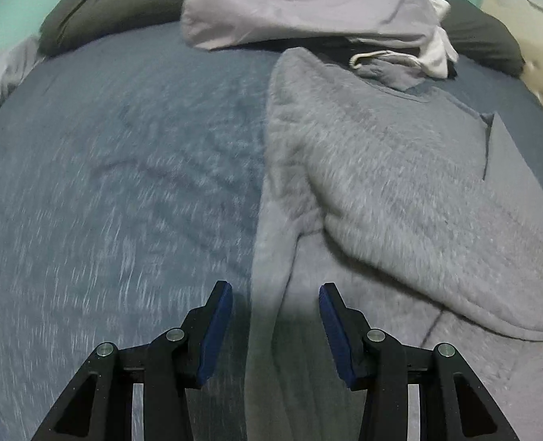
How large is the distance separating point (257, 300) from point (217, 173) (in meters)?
0.10

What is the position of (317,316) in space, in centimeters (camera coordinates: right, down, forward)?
(2.7, 5.7, 13.8)

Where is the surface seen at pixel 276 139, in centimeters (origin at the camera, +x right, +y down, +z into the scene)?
(0.4, -6.4, 18.8)

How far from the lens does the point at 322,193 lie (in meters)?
0.17

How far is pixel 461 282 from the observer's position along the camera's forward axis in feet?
0.46

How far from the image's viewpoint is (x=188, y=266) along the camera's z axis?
0.15 m

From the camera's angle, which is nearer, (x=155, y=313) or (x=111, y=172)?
(x=155, y=313)

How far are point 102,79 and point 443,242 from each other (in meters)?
0.53

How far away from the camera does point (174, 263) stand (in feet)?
0.49

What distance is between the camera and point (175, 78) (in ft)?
0.93

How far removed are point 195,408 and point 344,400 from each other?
8.8cm

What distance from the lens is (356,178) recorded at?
0.18 meters

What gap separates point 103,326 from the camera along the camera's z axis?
124 millimetres

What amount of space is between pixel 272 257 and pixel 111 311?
114mm

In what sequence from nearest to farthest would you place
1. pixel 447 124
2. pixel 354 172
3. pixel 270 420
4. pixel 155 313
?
pixel 270 420 → pixel 155 313 → pixel 354 172 → pixel 447 124

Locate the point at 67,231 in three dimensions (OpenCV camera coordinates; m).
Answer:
(-0.174, 0.009, 0.157)

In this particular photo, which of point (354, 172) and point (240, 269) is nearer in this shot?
point (240, 269)

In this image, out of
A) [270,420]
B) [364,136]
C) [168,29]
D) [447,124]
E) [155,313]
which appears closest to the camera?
[270,420]

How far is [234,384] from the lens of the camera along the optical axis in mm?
118

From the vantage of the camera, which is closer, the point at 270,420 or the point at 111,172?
the point at 270,420

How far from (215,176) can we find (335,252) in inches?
4.21

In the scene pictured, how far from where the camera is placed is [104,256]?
0.15 meters

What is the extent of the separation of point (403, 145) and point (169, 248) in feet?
0.75
